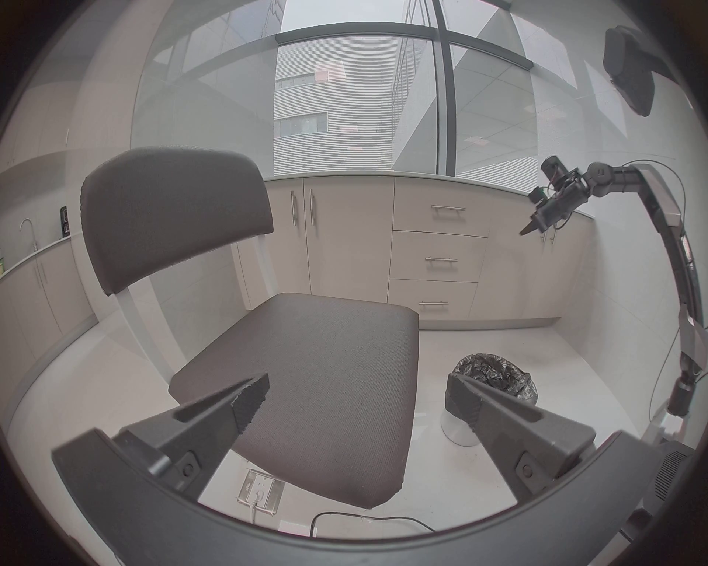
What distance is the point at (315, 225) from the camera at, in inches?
About 31.5in
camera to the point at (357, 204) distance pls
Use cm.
About 75.2cm
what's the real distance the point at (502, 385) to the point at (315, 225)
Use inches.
About 35.8in
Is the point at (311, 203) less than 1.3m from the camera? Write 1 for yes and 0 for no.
1
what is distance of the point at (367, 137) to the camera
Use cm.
About 103.4cm
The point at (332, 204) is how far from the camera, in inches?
About 29.8in
